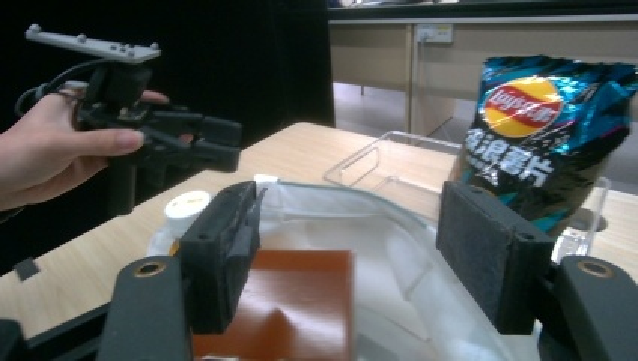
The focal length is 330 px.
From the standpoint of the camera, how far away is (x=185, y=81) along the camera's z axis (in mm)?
1295

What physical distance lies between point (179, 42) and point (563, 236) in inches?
52.16

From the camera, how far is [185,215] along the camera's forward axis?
0.654 feet

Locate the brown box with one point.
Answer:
(282,312)

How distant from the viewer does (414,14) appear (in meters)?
1.104

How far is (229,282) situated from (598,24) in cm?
158.4

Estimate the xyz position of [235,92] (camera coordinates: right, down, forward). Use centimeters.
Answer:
(-37.5, -40.0, 147.3)

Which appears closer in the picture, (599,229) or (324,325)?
(324,325)

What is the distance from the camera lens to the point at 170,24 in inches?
47.20

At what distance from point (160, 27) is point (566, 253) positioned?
134.0 centimetres

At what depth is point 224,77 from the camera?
141.1 centimetres

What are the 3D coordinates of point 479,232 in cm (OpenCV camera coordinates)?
(3.9, 1.3, 8.0)

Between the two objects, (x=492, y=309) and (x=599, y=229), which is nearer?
(x=492, y=309)

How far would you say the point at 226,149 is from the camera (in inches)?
11.38

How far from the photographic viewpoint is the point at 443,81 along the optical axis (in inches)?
62.65

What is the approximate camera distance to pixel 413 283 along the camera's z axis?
25.1 centimetres

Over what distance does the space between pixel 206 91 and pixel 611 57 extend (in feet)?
5.053

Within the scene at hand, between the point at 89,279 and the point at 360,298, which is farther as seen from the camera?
the point at 89,279
